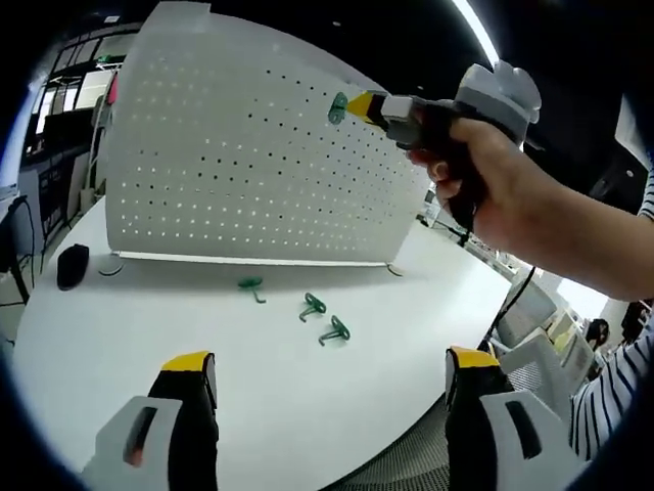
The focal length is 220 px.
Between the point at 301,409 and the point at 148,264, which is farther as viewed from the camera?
the point at 148,264

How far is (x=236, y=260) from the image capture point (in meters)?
0.375

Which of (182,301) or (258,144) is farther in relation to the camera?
(258,144)

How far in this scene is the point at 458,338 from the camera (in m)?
0.403

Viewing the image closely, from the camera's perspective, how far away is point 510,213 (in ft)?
0.327

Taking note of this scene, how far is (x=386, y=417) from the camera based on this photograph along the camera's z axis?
0.648 ft

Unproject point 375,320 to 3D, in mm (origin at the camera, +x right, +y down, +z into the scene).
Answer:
(84, 125, 374)

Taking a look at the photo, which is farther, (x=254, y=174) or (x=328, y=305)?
(x=328, y=305)

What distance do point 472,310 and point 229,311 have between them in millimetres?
670

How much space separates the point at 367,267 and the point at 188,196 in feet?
1.484

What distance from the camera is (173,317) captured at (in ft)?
0.708

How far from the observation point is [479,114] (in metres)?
0.105

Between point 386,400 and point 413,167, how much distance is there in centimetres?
49.2

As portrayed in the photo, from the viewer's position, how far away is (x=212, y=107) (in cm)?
22.2

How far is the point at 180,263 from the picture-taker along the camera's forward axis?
30.8 centimetres

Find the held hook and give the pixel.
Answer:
(337, 105)

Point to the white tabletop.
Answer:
[124,317]

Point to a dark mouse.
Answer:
(73, 266)

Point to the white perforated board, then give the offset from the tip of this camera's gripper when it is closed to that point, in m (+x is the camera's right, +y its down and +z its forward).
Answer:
(224, 175), offset (-0.157, -0.166, 0.163)

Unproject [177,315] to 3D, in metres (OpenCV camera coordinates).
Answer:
(-0.197, 0.083, 0.222)

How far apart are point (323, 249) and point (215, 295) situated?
253 millimetres
